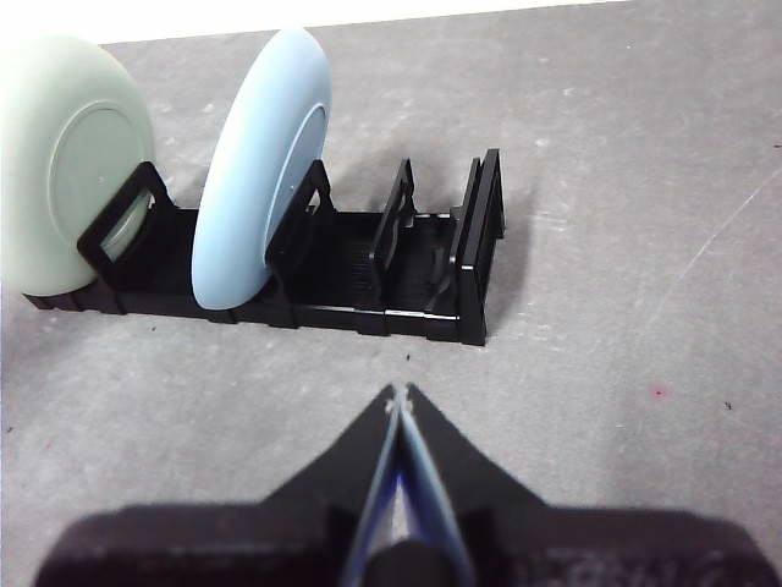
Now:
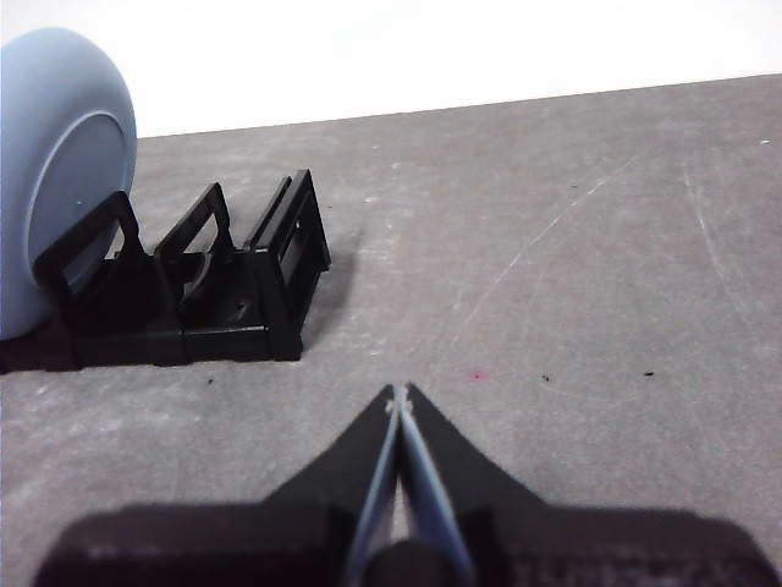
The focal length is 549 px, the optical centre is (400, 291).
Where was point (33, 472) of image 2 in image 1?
[281, 427]
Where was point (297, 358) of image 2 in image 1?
[482, 344]
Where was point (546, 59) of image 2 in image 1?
out of view
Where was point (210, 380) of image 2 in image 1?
[408, 357]
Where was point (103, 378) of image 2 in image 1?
[318, 340]
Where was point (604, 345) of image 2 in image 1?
out of view
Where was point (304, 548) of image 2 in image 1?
on the gripper
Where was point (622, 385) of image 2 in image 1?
out of view
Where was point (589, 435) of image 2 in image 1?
[766, 476]
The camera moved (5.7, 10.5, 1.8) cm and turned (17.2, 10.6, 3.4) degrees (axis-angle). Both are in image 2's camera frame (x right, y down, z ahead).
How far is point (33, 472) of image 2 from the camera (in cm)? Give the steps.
In image 1: (281, 427)
Lens distortion: small
Corrected for the turn = (281, 427) rotated by (-17.2, -10.6, -3.4) degrees = (158, 651)
Disparity in y = 651 − 472 = 179 px
Pixels from centre = 651 − 291 = 360 px
Depth = (focal length × move down − pixels from centre × move ahead) / disparity = (549 × 10.5 − 360 × 1.8) / 179 = (5764.5 − 648) / 179 = 5116.5 / 179 = 28.6 cm
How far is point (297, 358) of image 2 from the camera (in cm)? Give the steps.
In image 1: (482, 344)
Lens distortion: small
Corrected for the turn = (482, 344) rotated by (-17.2, -10.6, -3.4) degrees = (390, 517)
Disparity in y = 517 − 358 = 159 px
Pixels from centre = 517 − 291 = 226 px
Depth = (focal length × move down − pixels from centre × move ahead) / disparity = (549 × 10.5 − 226 × 1.8) / 159 = (5764.5 − 406.8) / 159 = 5357.7 / 159 = 33.7 cm
